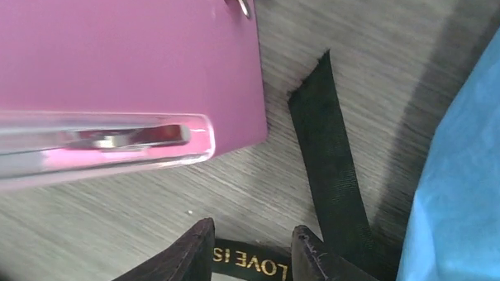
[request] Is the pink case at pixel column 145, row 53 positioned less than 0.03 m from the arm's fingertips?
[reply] no
